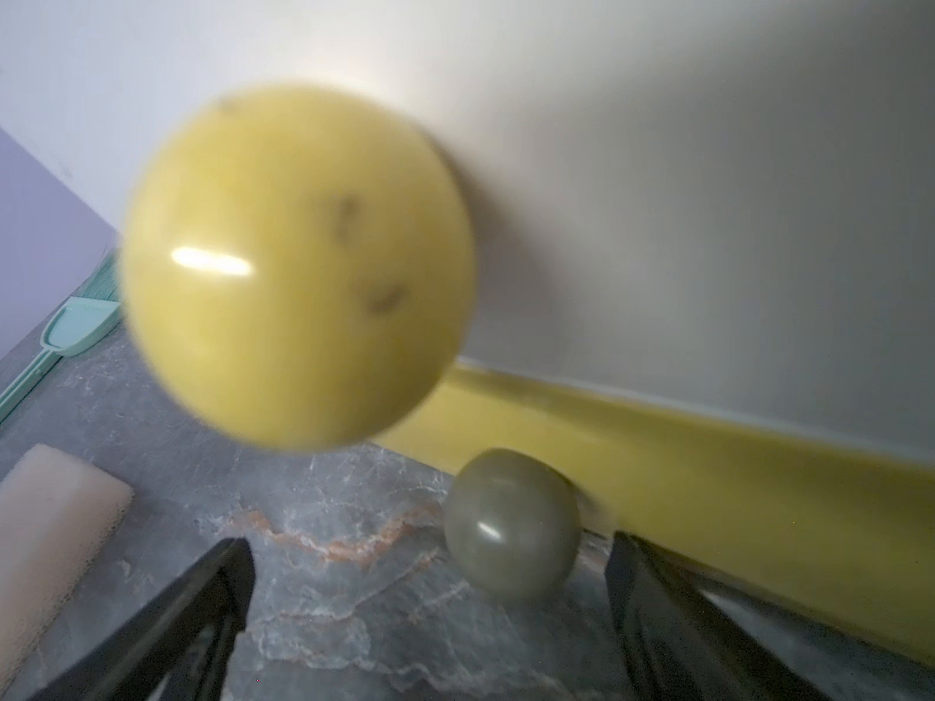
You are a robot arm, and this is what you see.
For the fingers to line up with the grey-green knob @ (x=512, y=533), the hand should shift 0.7in right.
